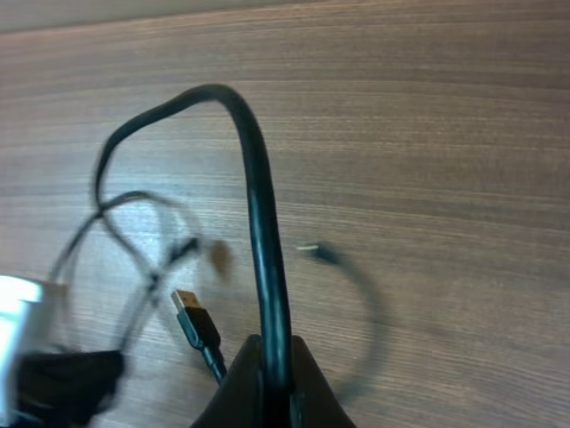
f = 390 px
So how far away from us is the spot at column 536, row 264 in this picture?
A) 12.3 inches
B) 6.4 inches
A)
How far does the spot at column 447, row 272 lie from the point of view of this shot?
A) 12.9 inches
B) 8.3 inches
A)
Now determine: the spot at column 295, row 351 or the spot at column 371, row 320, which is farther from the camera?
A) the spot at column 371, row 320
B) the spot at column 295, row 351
A)
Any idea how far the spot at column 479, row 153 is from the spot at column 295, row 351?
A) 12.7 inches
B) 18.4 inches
A)
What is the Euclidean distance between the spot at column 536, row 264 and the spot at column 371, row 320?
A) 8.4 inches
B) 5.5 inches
B)
